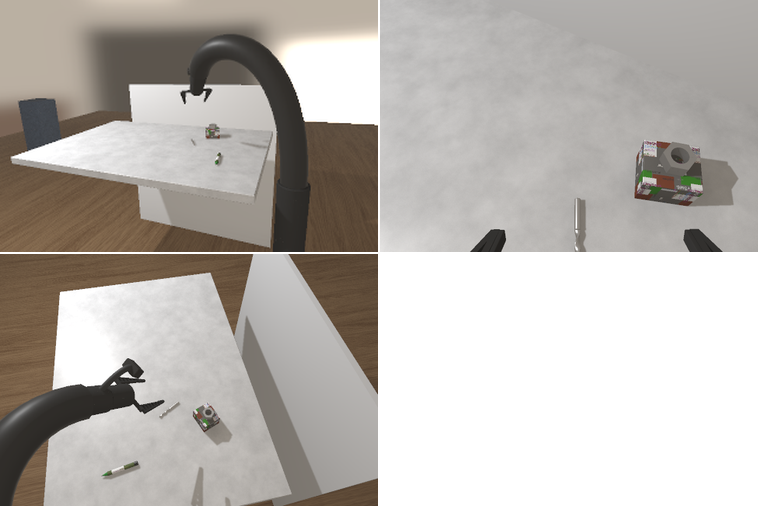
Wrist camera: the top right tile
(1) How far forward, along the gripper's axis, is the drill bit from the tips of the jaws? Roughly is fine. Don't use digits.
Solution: Fifteen centimetres
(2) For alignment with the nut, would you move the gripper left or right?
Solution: Right
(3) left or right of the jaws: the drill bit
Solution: Left
